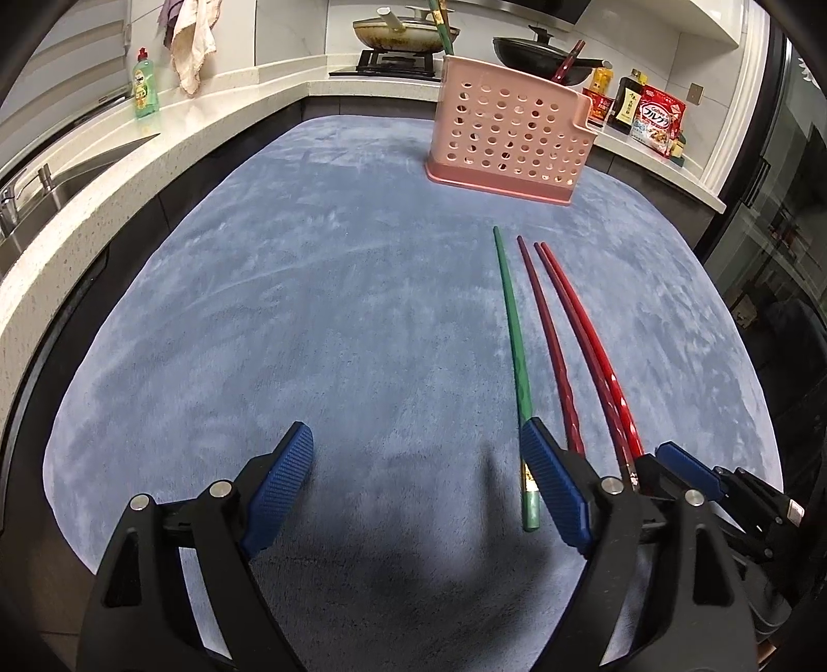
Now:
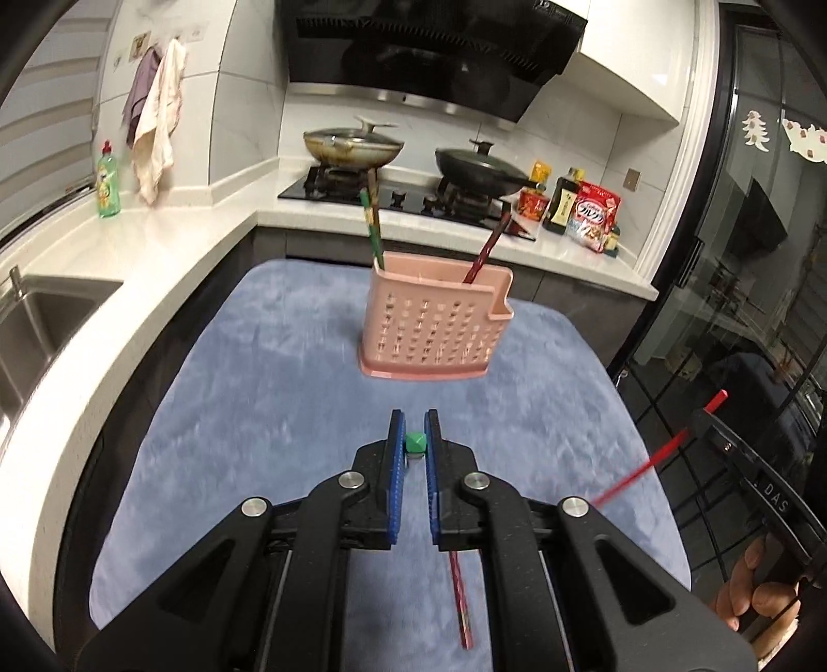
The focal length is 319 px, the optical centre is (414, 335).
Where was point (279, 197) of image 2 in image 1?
[331, 74]
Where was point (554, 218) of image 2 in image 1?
[619, 116]
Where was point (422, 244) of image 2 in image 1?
hidden
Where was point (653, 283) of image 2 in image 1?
[719, 197]
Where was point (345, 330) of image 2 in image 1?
[409, 152]
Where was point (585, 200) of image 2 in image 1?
[650, 103]
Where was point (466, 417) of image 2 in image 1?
[555, 231]
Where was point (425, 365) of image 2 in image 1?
[504, 175]
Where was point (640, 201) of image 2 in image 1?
[704, 115]
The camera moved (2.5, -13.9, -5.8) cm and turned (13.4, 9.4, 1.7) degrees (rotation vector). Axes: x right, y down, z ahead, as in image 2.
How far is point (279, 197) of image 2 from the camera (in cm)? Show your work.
Same point in image 1: (331, 74)
Lens distortion: too large to triangulate
Depth by eye ≈ 74.0 cm
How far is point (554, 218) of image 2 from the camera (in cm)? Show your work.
Same point in image 1: (619, 116)
Lens distortion: too large to triangulate
Depth by eye ≈ 104.4 cm
